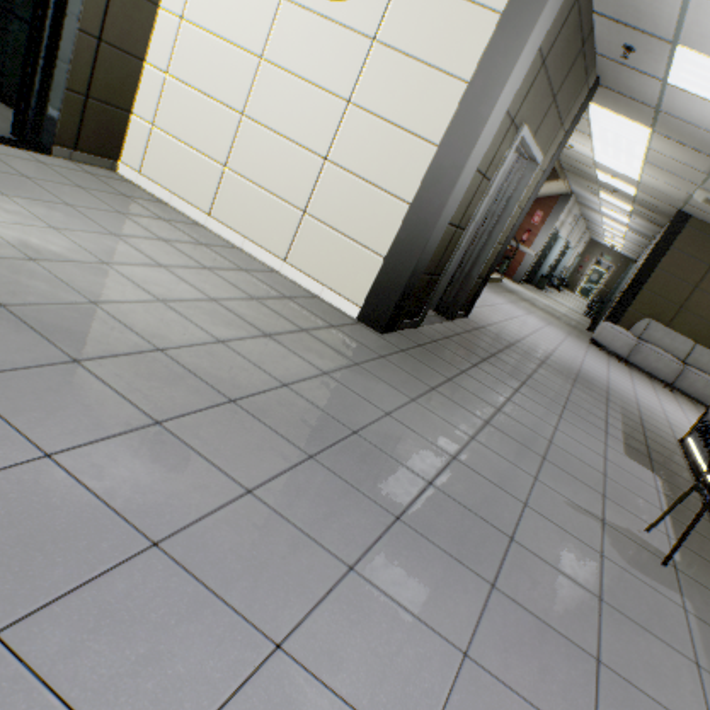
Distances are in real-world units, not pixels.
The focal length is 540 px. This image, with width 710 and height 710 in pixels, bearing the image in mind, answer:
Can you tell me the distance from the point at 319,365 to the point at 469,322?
15.2 ft

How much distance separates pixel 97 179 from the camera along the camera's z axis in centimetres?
554

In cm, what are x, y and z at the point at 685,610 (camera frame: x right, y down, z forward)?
(182, 141, 282)

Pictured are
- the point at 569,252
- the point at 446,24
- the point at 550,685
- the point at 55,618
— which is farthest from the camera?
the point at 569,252

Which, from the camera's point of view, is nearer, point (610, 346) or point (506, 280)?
point (610, 346)

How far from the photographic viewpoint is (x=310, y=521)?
6.89 ft

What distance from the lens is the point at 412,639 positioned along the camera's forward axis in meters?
1.75

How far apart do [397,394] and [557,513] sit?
1.33m

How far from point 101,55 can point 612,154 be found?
868 cm

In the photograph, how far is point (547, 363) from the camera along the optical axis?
25.7ft

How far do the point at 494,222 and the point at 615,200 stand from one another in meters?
10.3

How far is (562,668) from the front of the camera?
6.38 feet

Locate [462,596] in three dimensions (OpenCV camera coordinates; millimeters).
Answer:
(433, 978, 2081)

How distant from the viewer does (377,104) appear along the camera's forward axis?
4960 millimetres

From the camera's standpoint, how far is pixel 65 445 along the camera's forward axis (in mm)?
1898

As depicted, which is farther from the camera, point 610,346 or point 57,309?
point 610,346

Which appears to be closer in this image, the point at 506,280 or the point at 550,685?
the point at 550,685

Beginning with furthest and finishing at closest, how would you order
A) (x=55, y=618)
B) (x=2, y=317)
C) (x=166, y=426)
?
(x=2, y=317)
(x=166, y=426)
(x=55, y=618)

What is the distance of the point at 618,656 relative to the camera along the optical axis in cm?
217

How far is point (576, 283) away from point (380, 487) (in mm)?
35878

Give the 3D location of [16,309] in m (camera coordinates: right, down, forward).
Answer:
(-1.58, -0.20, 2.61)

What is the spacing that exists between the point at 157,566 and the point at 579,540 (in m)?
2.43

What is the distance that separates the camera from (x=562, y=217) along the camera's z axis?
778 inches
